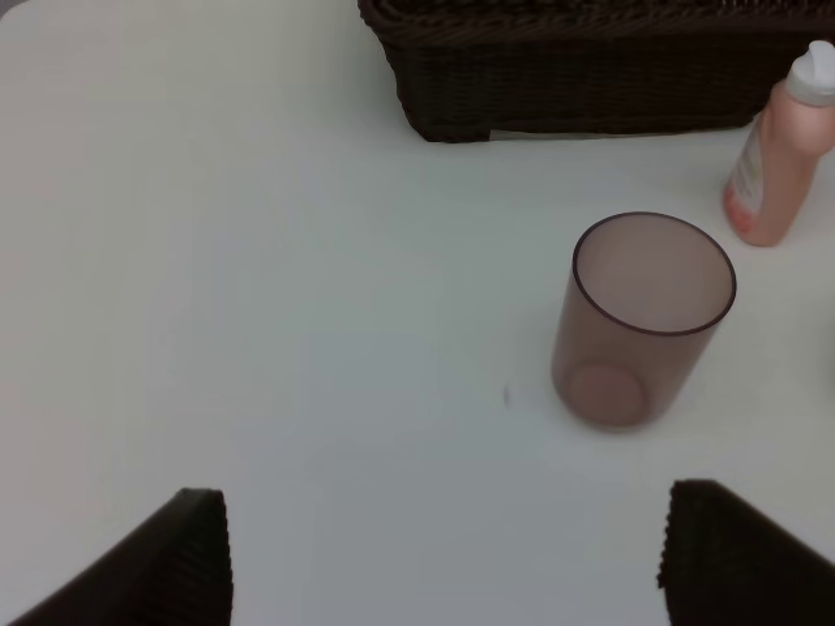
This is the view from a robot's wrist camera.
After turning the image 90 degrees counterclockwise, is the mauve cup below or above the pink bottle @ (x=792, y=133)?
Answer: below
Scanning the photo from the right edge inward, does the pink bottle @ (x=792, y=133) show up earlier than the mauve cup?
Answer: yes
